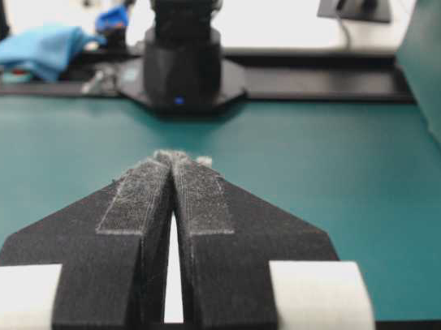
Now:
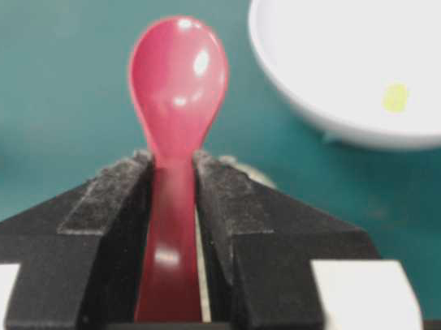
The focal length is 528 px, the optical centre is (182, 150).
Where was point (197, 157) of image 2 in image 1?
moved
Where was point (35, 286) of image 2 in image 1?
on the gripper
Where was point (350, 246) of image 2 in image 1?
on the gripper
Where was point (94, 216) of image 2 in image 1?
on the gripper
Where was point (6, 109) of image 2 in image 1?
out of view
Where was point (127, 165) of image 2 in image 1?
moved
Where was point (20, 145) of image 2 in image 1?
out of view
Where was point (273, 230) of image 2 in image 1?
on the gripper
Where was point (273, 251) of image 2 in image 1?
on the gripper
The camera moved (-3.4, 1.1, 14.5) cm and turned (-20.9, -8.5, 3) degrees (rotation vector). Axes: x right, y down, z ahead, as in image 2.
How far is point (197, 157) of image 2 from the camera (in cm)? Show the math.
Match in image 1: it moved, so can't triangulate
Depth ≈ 14.7 cm
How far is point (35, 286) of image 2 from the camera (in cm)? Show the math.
Match in image 1: it moves with the camera, so can't triangulate
Depth ≈ 7.5 cm
